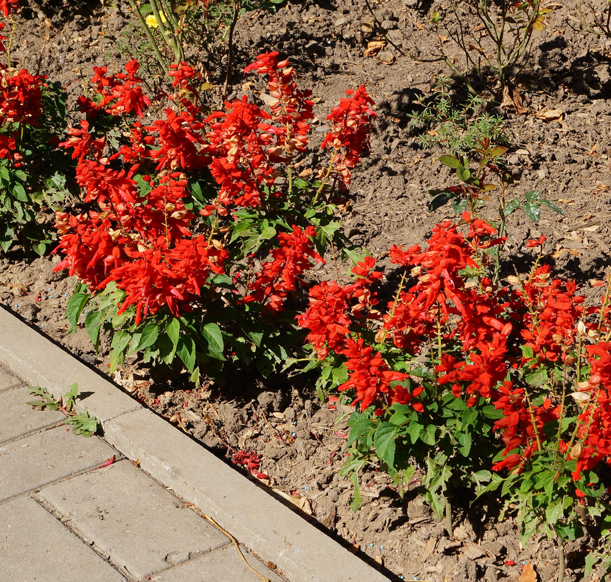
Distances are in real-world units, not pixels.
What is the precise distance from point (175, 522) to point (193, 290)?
852 millimetres

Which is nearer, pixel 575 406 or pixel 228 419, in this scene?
pixel 575 406

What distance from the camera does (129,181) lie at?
110 inches

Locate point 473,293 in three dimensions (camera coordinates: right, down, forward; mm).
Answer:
(563, 9, 2322)

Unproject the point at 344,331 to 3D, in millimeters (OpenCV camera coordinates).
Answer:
(131, 136, 2316)

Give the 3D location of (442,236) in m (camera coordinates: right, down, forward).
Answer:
(0.40, -0.16, 2.02)

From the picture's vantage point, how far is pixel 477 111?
16.0 ft

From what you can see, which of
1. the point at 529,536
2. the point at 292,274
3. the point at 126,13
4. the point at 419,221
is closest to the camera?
the point at 529,536

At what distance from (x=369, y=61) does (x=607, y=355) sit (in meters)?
4.27

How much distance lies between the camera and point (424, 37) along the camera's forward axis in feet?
18.9

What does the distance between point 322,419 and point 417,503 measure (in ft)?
2.22

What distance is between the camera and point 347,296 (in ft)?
8.03

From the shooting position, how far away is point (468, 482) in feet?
7.76

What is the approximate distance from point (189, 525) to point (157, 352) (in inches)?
29.7

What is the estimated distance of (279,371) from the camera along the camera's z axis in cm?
339

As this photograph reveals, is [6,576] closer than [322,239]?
Yes

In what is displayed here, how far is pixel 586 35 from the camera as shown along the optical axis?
5297 mm

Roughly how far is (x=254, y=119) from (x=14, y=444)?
5.63 feet

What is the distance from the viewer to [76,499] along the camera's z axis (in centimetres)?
265

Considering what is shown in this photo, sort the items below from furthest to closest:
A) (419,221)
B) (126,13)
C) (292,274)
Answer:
(126,13), (419,221), (292,274)

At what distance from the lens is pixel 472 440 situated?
2.29 m

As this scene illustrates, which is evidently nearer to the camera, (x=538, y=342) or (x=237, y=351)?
(x=538, y=342)

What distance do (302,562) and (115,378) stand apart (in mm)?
1584
